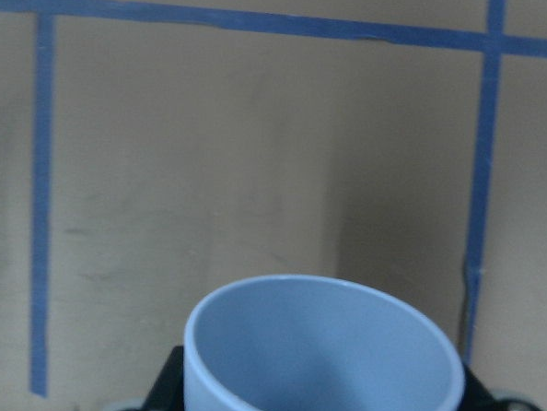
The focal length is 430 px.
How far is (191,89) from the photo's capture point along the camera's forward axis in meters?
0.226

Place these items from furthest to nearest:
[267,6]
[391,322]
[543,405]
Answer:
[543,405] → [267,6] → [391,322]

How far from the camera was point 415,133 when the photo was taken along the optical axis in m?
0.230

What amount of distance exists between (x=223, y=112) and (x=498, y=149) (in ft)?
0.492

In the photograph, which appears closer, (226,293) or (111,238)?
(226,293)

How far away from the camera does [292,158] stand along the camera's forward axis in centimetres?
23.0

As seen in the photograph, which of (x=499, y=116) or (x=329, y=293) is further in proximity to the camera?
(x=499, y=116)

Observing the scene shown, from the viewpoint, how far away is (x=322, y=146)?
23.0 cm

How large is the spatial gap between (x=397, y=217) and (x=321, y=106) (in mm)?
73

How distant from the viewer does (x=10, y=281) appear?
0.236 meters

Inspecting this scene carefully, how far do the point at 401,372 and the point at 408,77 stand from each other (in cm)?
15.3

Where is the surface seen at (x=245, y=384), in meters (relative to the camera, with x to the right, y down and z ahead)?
(-0.010, 0.063, 0.151)

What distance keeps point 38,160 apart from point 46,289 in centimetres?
7.1

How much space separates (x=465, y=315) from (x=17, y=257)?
0.824ft

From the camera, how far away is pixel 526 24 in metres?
0.224

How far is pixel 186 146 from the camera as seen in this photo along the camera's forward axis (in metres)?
0.229

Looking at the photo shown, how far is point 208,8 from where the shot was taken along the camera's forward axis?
222 millimetres

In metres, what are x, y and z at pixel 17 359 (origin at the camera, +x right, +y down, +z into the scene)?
(-0.145, 0.087, 0.240)

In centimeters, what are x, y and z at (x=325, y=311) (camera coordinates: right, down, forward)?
(1.9, 3.8, 15.3)

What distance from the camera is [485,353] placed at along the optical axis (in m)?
0.243

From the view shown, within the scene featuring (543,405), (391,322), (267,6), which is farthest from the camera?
(543,405)

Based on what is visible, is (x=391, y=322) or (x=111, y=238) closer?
(x=391, y=322)
